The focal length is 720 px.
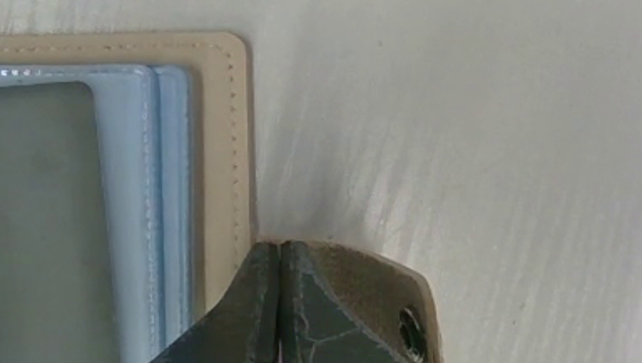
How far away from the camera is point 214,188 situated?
5.85 inches

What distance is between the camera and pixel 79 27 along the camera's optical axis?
143mm

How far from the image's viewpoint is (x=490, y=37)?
153mm

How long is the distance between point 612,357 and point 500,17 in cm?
7.9

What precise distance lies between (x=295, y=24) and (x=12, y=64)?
0.188 ft

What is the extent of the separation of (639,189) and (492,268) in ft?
0.12

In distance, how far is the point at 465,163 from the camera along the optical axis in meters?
0.15

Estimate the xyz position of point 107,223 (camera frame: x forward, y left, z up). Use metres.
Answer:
(0.146, 0.044, -0.009)

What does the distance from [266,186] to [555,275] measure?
66mm

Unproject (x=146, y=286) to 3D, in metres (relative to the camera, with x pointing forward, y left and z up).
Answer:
(0.148, 0.036, -0.022)

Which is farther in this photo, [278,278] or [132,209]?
[132,209]

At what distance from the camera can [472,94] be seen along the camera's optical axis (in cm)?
15.4

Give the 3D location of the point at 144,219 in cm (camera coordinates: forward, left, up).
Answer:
(14.6, 3.6, -0.8)

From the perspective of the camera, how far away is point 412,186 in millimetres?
155

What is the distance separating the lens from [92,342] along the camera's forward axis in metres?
0.15

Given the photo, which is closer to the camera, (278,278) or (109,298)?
(278,278)

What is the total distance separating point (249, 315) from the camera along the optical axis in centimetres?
10.1

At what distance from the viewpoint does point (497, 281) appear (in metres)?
0.16

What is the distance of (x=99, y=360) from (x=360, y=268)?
0.188 feet

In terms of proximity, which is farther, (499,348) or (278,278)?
(499,348)
